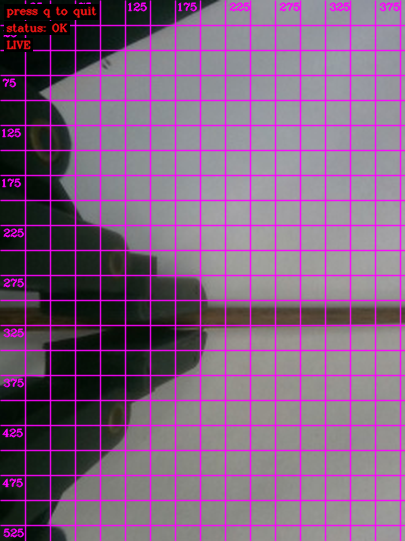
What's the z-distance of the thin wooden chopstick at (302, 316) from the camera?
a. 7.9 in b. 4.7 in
b
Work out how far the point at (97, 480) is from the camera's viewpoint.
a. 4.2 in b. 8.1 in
a
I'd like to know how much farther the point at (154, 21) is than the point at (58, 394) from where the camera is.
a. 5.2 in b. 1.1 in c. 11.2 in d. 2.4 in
d
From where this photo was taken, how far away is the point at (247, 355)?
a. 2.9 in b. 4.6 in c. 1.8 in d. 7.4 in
b
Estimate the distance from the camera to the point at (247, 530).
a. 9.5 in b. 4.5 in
b
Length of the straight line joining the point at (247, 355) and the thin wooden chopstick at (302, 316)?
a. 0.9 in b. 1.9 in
a
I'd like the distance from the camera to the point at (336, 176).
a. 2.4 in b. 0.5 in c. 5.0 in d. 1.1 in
c
